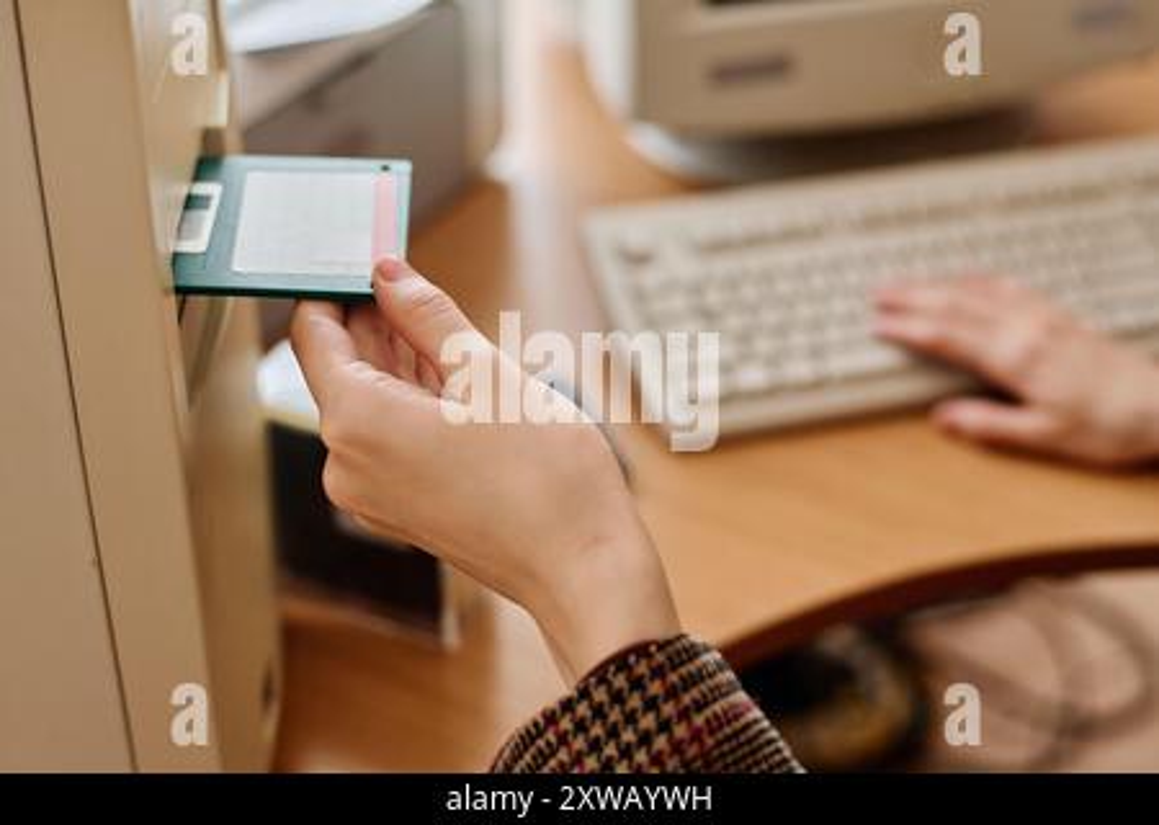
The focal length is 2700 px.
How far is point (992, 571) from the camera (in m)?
1.244
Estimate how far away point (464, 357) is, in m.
0.971
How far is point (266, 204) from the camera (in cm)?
100.8
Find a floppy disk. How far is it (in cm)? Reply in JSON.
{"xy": [292, 225], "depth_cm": 99.6}
